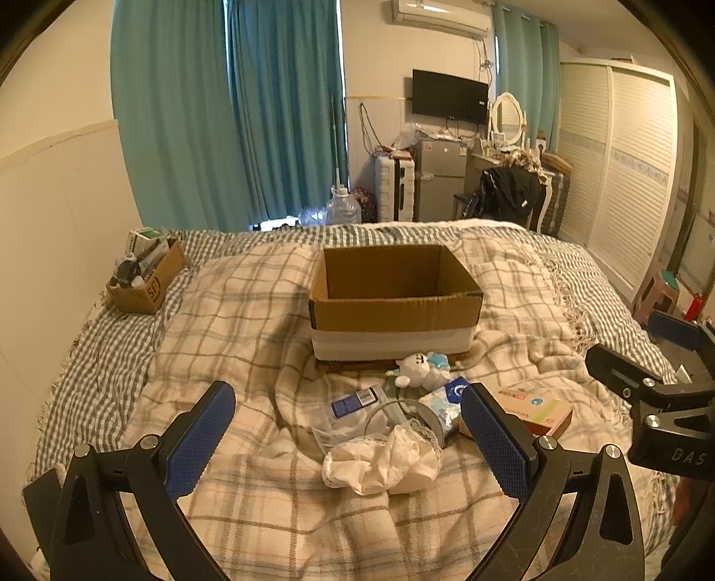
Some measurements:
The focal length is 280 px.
The depth of the spot at column 354, row 499 exceeds that of the spot at column 345, row 540 by 3.0 cm.
The camera sees the spot at column 361, row 402 at a depth of 30.6 cm.
Along the camera's viewing axis, the spot at column 475, row 497 is 17.8 cm out.
As the crow flies, the spot at column 468, row 518 to the spot at column 475, row 497 is 2.3 cm.
Measured from the camera, the farther of the spot at column 468, row 518 and the spot at column 512, row 423 is the spot at column 468, row 518.
